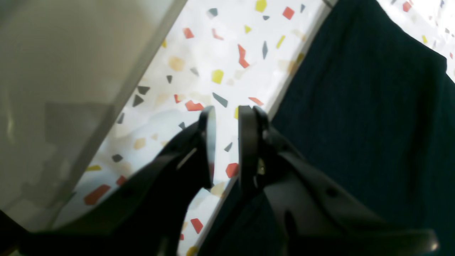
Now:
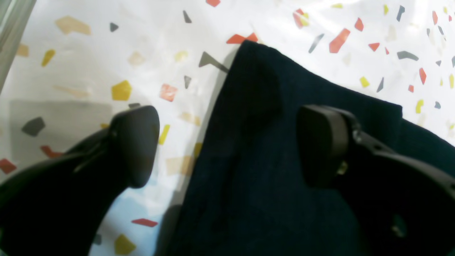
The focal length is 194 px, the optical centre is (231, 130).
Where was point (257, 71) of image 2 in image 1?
[351, 10]
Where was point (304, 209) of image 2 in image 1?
[368, 125]
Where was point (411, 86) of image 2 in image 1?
out of view
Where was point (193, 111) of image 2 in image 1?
[302, 30]
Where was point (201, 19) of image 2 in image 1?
out of view
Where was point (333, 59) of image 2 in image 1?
[405, 14]
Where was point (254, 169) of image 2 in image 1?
[337, 82]
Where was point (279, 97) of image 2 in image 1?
[363, 32]
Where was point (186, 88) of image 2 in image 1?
[301, 13]
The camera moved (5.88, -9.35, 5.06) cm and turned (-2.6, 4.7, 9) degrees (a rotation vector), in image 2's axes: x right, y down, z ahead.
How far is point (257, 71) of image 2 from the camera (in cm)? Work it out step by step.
In image 1: (351, 10)
Lens distortion: small
Without the rotation = (351, 10) rotated by (2.6, -4.7, -9) degrees = (313, -13)
Disparity in y = -13 - 71 = -84 px
Pixels from centre = -13 - 130 = -143 px
Depth = (focal length × move down - pixels from centre × move ahead) / disparity = (194 × (-9.35) - (-143) × 5.06) / (-84) = (-1813.9 - (-723.58)) / (-84) = -1090.32 / (-84) = 13.0 cm
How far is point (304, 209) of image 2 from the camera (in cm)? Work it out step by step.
In image 1: (368, 125)
Lens distortion: small
Without the rotation = (368, 125) rotated by (2.6, -4.7, -9) degrees = (343, 98)
Disparity in y = 98 - 209 = -111 px
Pixels from centre = 98 - 130 = -32 px
Depth = (focal length × move down - pixels from centre × move ahead) / disparity = (194 × (-9.35) - (-32) × 5.06) / (-111) = (-1813.9 - (-161.92)) / (-111) = -1651.98 / (-111) = 14.9 cm
